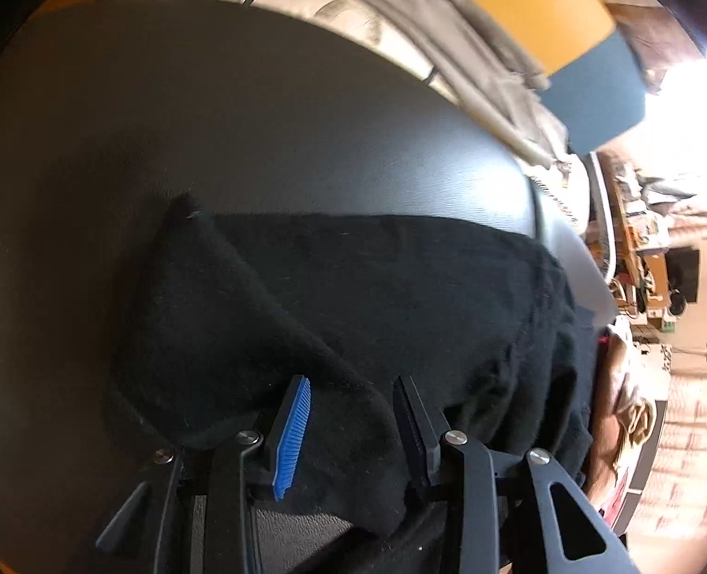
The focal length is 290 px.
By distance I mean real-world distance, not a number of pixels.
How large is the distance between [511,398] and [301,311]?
0.182 meters

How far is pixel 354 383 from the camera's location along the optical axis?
0.138 m

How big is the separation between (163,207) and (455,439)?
0.158 m

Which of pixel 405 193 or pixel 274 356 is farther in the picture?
pixel 405 193

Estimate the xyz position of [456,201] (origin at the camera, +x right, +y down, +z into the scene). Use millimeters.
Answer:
(83, -70, 215)

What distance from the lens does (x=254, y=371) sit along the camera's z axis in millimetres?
120

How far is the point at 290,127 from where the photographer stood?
15.4cm

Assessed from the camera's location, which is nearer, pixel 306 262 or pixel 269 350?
pixel 269 350

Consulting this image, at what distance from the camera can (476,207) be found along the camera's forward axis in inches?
8.94

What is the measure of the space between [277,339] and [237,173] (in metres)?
0.090

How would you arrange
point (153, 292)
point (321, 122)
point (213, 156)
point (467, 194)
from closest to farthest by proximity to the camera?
point (153, 292)
point (213, 156)
point (321, 122)
point (467, 194)

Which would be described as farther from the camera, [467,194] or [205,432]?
[467,194]

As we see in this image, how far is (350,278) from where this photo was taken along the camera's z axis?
0.507 ft

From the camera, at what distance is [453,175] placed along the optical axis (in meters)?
0.217

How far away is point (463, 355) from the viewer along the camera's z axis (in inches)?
7.16

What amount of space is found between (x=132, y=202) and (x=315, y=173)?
10.4cm

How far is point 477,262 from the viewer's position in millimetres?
201

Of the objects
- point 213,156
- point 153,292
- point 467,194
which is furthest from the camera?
point 467,194

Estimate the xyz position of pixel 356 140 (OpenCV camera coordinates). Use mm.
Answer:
(2, -98, 175)

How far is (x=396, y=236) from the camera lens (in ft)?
0.570

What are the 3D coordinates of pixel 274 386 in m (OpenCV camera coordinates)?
(-0.036, 0.046, 0.123)

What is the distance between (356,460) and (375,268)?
0.357 feet

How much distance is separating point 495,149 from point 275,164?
244mm
